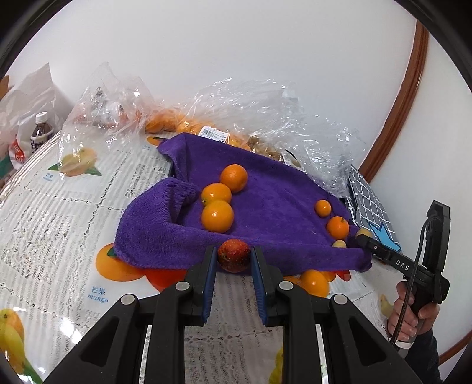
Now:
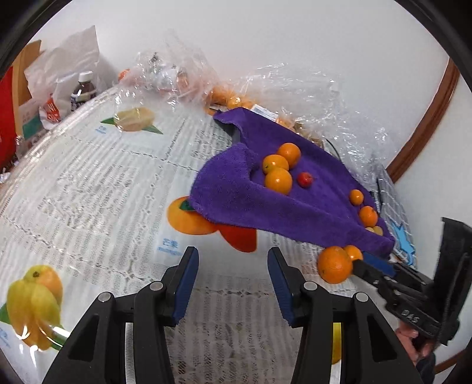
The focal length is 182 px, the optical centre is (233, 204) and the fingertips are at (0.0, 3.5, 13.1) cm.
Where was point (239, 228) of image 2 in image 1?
[167, 271]
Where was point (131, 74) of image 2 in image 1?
[73, 116]
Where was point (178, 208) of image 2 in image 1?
[106, 255]
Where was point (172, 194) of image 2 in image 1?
[102, 241]
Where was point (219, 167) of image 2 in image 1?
[139, 209]
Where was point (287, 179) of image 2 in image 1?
[225, 211]
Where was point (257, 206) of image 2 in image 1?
[183, 247]
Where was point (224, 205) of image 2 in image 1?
[148, 249]
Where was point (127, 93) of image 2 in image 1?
[68, 137]
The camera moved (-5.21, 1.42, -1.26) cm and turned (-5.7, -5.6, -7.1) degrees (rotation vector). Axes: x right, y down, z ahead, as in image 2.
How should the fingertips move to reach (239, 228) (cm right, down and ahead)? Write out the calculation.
Same point in image 1: (167, 271)
Lens distortion: too large to triangulate
Depth ≈ 16.3 cm
Right of the camera = (x - centre x) * depth / focal length = (239 - 233) * 16.3 / 182 = 0.5 cm
Down from the camera = (y - centre y) * depth / focal length = (228 - 204) * 16.3 / 182 = 2.1 cm
Offset = (right, down, depth) - fingertips = (0.5, 2.1, 16.3) - (0.0, 3.5, 13.1) = (0.5, -1.4, 3.2) cm
Is that point where the fingertips would close? no
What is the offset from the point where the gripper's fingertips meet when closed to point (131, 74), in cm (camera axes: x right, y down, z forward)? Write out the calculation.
Same point in image 1: (73, 116)
Lens distortion: too large to triangulate
Depth ≈ 18.0 cm
Right of the camera ≈ -14.6 cm
Down from the camera ≈ -18.7 cm
Offset = (right, down, depth) - fingertips = (-14.6, -18.7, 18.0) - (0.0, 3.5, 13.1) = (-14.6, -22.2, 4.9) cm
Is that point where the fingertips would close? no
